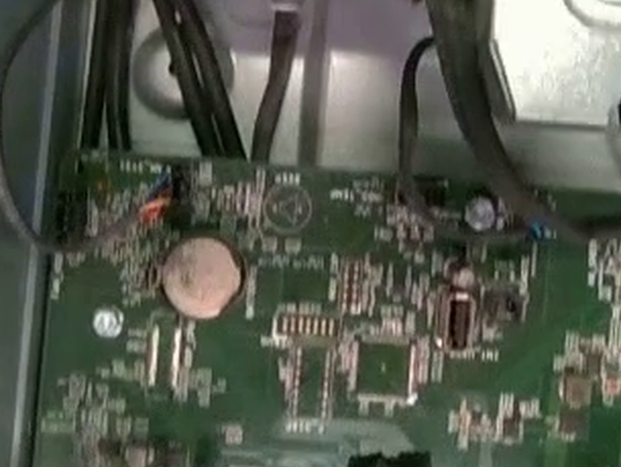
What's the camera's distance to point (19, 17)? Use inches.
7.2 in
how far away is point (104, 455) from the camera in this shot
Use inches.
8.6 in
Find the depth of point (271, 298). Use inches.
8.4 in
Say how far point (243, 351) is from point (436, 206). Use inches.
2.5 in
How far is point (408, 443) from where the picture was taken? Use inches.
8.5 in
